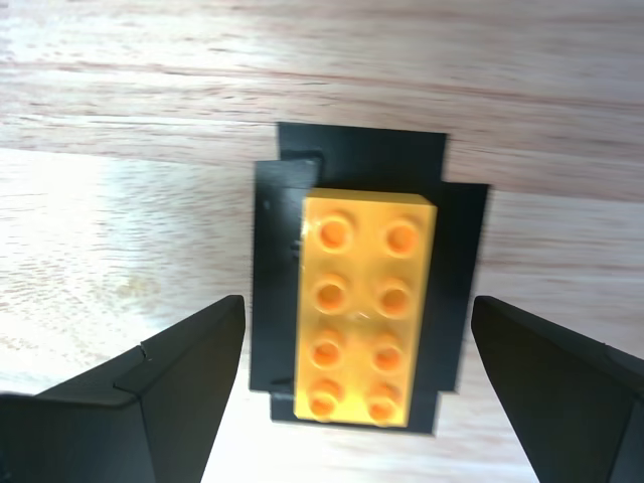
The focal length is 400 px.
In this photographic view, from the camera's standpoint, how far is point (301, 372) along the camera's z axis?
0.369 feet

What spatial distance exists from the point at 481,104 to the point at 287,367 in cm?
10.7

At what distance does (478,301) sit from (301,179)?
6.2 cm

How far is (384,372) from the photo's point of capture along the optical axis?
0.108 meters

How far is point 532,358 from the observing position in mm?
81

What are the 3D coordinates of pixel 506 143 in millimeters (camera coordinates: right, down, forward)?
(53, -29, 117)

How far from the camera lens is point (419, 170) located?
0.121m

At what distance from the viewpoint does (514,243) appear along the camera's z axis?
0.126 m

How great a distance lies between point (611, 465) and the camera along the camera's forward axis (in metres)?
0.063

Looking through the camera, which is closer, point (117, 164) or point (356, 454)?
point (117, 164)

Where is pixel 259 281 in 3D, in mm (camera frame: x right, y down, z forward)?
(-23, 13, 133)

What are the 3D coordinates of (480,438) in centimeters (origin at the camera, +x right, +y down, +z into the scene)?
(5.6, 7.3, 14.6)

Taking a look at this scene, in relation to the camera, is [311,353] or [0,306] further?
[0,306]

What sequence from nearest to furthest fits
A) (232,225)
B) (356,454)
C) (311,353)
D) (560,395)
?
1. (560,395)
2. (311,353)
3. (232,225)
4. (356,454)

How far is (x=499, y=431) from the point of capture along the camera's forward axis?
5.69 inches

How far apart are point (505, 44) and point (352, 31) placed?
43 mm

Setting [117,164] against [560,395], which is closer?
[560,395]

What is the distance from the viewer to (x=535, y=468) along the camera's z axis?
82 millimetres

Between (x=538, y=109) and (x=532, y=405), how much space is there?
8.2 centimetres

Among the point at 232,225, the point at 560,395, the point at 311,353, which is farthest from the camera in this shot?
the point at 232,225

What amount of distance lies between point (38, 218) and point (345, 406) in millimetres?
116

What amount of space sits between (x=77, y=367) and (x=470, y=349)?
0.142 m

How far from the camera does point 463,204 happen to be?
4.83 inches
